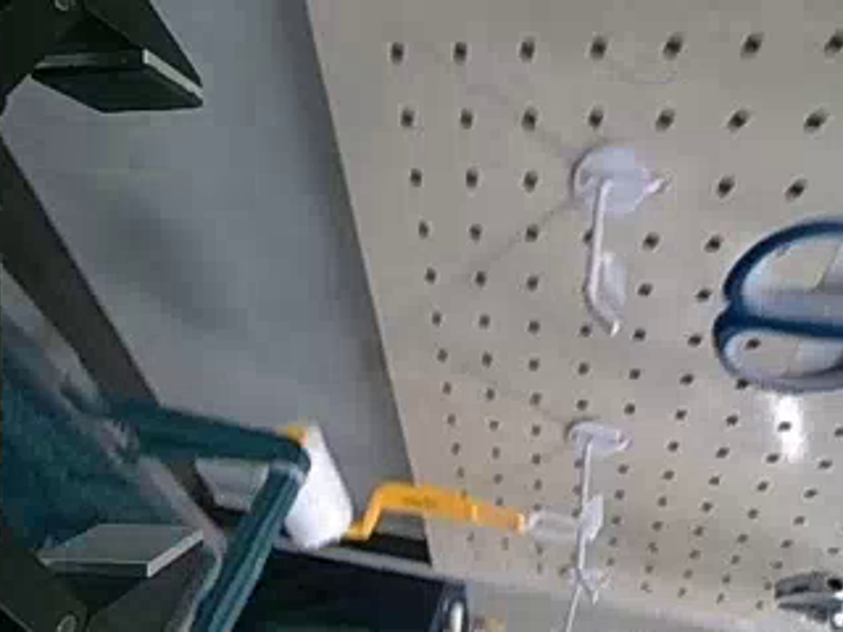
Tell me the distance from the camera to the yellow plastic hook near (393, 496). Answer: Close to 13.6 inches.
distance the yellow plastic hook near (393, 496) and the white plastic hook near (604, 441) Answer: About 5.3 inches apart.
